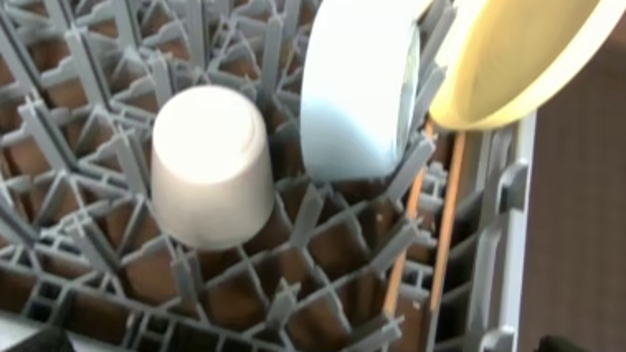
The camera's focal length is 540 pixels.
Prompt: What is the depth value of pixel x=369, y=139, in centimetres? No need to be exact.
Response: 29 cm.

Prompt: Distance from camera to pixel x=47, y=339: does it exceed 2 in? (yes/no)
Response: Yes.

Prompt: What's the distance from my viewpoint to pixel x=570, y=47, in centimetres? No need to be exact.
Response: 27 cm.

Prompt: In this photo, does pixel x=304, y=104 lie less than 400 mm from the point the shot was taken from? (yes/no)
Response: Yes.

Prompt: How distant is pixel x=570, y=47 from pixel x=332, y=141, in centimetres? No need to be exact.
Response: 13 cm.

